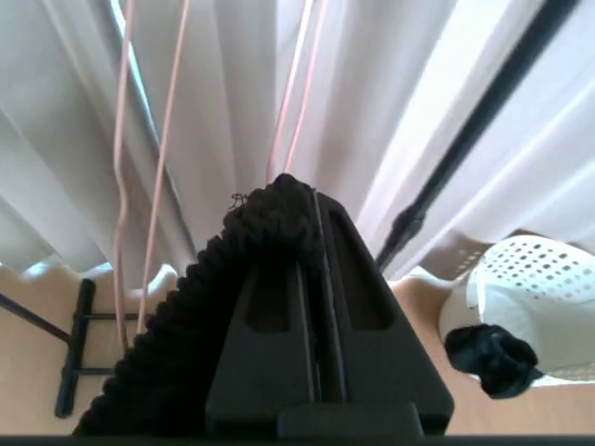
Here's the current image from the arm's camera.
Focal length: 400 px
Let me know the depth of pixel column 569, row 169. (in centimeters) 80.3 centimeters
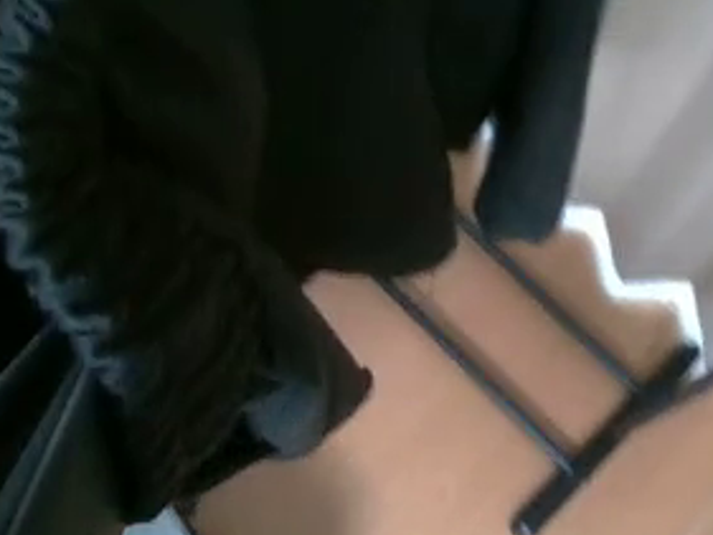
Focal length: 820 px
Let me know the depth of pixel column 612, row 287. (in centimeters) 132.7 centimeters
